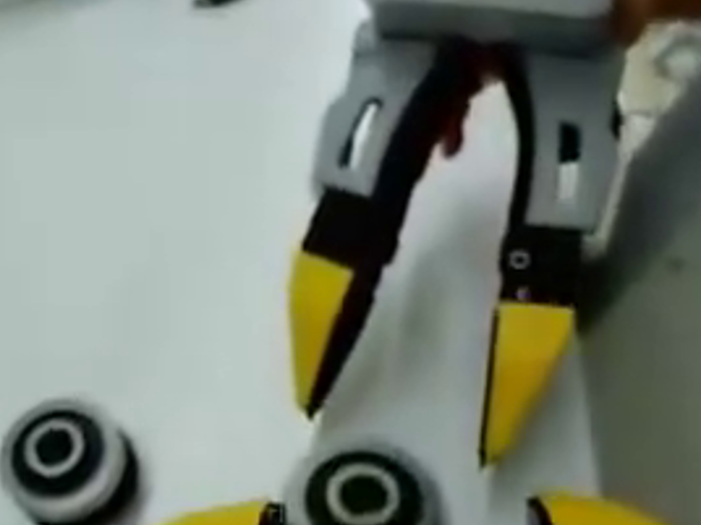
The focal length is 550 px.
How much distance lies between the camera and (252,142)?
32.3 centimetres

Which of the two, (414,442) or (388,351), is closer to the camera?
(414,442)

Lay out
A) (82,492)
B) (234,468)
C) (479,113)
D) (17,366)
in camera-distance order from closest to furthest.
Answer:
(82,492) < (234,468) < (17,366) < (479,113)

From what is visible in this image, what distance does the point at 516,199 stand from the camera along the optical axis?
0.505 ft

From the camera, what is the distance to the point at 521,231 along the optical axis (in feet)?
0.491

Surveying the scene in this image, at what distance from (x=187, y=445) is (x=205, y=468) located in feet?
0.035

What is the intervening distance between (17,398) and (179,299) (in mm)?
78

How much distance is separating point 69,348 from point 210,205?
0.347 ft

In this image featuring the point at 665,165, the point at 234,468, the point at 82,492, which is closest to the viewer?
the point at 82,492

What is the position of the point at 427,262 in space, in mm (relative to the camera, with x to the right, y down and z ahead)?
(34, 0, 247)

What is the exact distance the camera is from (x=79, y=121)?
1.112ft

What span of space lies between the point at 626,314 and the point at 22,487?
25.4cm

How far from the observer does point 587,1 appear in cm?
13.0

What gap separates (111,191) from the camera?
0.277 m

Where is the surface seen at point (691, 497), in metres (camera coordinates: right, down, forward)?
(0.132, 0.095, 0.174)

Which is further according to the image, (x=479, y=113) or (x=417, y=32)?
(x=479, y=113)

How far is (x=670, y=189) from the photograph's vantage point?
22.4cm

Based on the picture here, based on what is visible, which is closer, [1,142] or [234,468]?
[234,468]

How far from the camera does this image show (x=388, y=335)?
0.212m

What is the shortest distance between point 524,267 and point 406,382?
68 millimetres

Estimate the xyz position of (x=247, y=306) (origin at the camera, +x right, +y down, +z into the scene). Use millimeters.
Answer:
(-41, 18, 219)

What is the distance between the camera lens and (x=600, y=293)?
259 millimetres

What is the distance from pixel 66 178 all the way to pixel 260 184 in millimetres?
114
